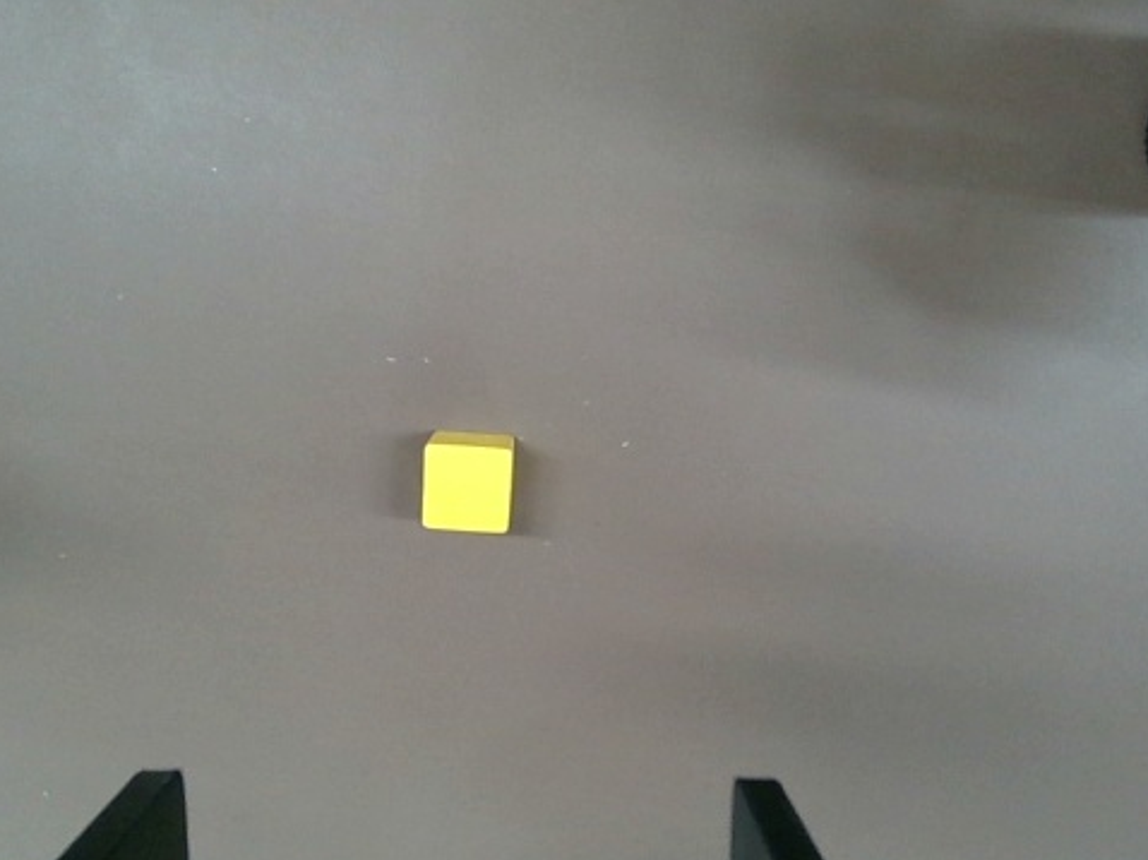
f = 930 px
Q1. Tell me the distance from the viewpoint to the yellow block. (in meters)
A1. 0.526 m

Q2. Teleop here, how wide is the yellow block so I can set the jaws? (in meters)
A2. 0.049 m

